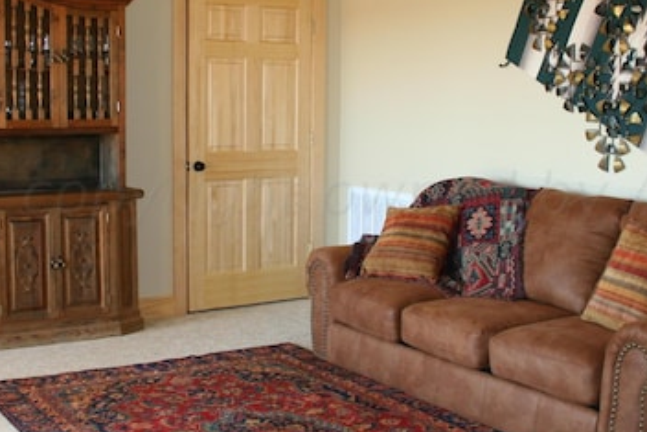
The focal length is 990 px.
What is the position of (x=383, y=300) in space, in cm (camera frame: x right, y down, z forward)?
(28, 40, 471)

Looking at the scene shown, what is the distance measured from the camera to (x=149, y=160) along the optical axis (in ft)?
20.4

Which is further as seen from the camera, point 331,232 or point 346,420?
point 331,232

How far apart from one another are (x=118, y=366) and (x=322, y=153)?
96.1 inches

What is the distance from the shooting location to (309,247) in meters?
6.92

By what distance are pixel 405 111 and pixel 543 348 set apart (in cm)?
271

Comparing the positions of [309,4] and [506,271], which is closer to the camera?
[506,271]

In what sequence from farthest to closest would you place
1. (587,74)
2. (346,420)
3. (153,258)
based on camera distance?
(153,258)
(587,74)
(346,420)

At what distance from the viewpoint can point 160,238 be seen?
633 centimetres

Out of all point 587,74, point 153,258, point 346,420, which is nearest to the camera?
point 346,420

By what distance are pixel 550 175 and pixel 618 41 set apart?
2.60 feet

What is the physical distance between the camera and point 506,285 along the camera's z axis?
15.5 feet

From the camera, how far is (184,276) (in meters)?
6.40

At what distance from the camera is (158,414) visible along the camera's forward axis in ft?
14.0

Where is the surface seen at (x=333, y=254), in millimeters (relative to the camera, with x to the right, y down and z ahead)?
(51, 200, 5167)

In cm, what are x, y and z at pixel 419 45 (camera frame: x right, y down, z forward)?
(60, -106, 616)

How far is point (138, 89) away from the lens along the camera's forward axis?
6.12 metres

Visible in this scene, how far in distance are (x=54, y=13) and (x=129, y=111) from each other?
0.91m

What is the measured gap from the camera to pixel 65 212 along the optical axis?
5.46 metres

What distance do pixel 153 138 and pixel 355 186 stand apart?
146 centimetres

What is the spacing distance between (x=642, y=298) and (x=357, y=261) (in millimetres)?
1600

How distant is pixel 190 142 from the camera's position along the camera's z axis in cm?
634

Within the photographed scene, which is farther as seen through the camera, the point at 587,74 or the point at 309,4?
the point at 309,4
